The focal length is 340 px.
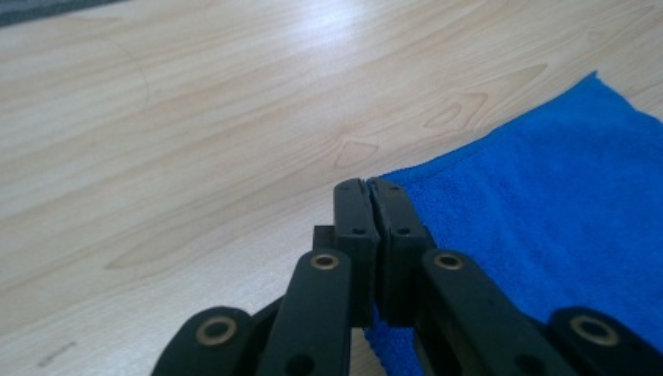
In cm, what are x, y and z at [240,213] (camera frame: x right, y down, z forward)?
(-4.9, 1.4, 18.0)

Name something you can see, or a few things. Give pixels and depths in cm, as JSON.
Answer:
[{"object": "blue cloth", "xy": [548, 212], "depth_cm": 20.6}]

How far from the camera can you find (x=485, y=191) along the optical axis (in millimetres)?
206

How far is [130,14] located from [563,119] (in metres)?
0.313

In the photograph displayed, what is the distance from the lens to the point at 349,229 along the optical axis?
8.3cm

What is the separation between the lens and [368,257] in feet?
0.264

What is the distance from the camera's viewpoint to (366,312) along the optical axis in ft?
0.266

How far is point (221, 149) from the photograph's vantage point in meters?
0.196

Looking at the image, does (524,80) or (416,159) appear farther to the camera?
(524,80)

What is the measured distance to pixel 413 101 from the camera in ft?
0.764

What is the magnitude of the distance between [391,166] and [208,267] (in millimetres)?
116

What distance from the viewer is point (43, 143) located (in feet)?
0.600

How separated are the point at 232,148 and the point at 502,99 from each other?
0.631 feet

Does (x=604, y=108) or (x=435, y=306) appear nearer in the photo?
(x=435, y=306)

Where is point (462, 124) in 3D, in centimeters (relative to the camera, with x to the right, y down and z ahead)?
(8.8, -4.3, 22.9)

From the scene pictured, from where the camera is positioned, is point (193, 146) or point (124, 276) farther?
point (193, 146)

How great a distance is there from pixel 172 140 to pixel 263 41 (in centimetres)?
9.9

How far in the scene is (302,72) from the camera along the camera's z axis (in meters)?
0.231
